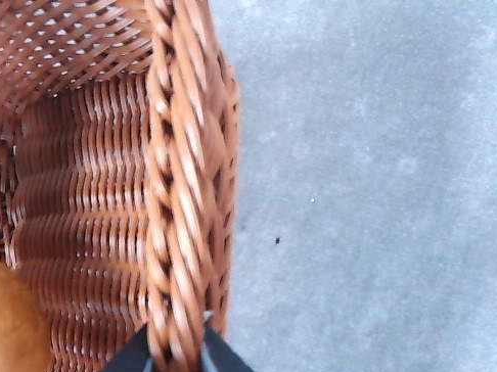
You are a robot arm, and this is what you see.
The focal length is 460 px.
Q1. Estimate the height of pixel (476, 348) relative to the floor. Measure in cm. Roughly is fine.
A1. ~0 centimeters

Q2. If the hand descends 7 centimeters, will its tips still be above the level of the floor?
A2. yes

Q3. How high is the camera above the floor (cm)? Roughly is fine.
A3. ~28 centimeters

